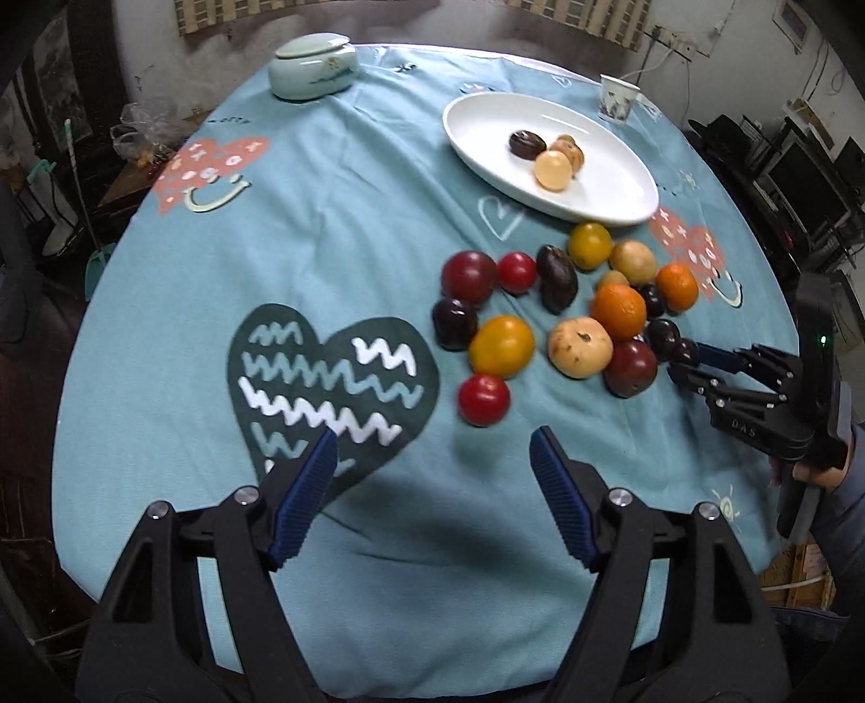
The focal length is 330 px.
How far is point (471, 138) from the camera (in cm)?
31.3
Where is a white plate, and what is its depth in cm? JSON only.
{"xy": [611, 202], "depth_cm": 30.1}
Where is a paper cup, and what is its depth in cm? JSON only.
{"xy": [616, 100], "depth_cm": 38.1}
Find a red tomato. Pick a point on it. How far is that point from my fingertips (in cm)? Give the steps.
Where the fingertips would meet: at (431, 429), depth ≈ 13.1 cm
Red tomato: at (482, 398), depth ≈ 17.8 cm
Forward = object depth − fingertip depth = 17.8 − 13.1 = 4.7 cm
Right of the fingertips ≈ 2.8 cm
Down from the fingertips ≈ -0.4 cm
Total distance = √(forward² + right² + down²) = √(4.7² + 2.8² + (-0.4)²) = 5.5 cm
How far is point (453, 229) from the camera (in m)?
0.261
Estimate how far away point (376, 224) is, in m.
0.255
